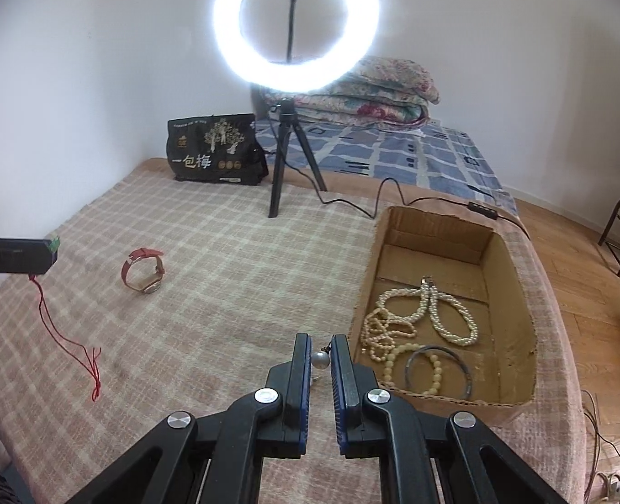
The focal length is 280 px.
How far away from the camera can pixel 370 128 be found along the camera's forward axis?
42.44 inches

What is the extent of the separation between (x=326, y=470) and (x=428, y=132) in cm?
135.0

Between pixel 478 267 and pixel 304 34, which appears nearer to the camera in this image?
pixel 478 267

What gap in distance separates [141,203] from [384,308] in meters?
0.526

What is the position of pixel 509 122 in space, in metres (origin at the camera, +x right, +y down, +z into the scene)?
(1.129, -0.762, 1.186)

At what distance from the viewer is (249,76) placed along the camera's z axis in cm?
39.6

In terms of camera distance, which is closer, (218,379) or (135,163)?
(218,379)

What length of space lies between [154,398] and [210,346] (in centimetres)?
8.3

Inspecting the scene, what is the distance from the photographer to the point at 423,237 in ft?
1.236

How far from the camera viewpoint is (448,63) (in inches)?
44.92

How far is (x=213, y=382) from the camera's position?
9.23 inches

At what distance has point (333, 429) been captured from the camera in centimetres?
20.2

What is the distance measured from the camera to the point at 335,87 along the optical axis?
1031mm

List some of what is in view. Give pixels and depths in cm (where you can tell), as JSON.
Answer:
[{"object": "wooden floor", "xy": [588, 260]}, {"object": "bed", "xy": [222, 269], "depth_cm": 36.1}]

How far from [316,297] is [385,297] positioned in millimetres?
79

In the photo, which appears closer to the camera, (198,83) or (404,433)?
(404,433)

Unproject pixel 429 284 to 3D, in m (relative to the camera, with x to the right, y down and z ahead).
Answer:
(0.142, 0.038, 0.314)

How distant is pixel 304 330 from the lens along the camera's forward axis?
0.933 ft
